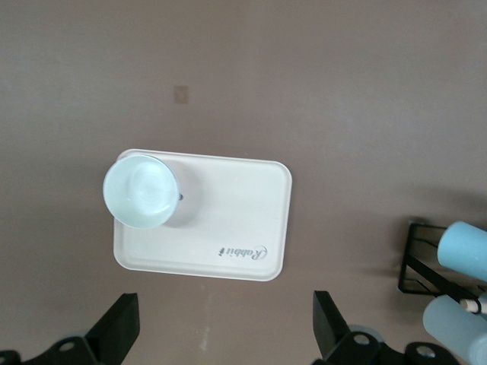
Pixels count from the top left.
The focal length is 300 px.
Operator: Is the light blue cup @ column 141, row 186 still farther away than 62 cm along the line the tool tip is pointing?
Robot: no
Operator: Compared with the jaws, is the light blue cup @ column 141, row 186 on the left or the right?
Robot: left
